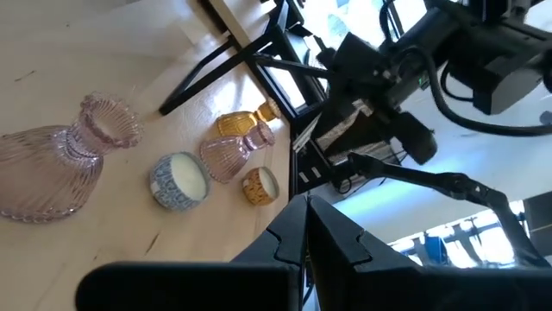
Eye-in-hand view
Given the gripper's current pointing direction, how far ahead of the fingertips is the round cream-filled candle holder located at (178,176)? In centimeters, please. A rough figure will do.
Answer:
16 cm more.
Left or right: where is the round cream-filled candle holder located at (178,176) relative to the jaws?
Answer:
Looks like left.
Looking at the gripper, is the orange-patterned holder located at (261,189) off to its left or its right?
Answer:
Left, judging by the image.
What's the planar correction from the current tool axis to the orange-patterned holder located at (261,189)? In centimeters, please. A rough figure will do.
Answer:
The in-plane displacement from the gripper axis to the orange-patterned holder located at (261,189) amounts to 4 cm left and 13 cm down.
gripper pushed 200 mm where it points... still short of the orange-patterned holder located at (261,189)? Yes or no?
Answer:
Yes
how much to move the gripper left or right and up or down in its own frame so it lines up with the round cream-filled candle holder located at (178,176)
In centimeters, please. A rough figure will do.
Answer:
Move the gripper 11 cm left and 6 cm down.
